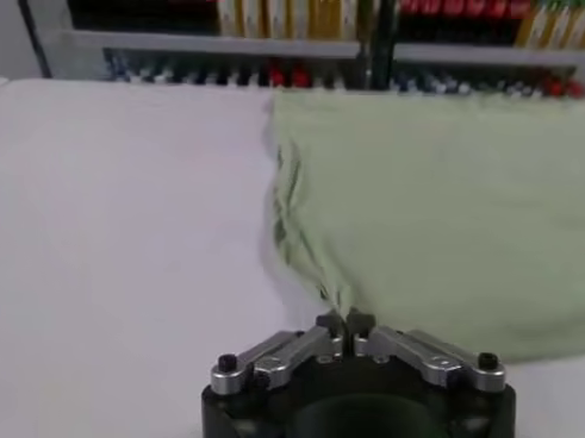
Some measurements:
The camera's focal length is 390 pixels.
Between pixel [64, 120] and pixel [79, 241], the one more in the foreground is pixel [79, 241].
Comparing pixel [260, 211] and pixel [273, 32], the more distant object is pixel [273, 32].
The depth at pixel [511, 349] is 24.7 cm.
In camera coordinates, pixel [141, 263] has a depth of 29.4 cm.
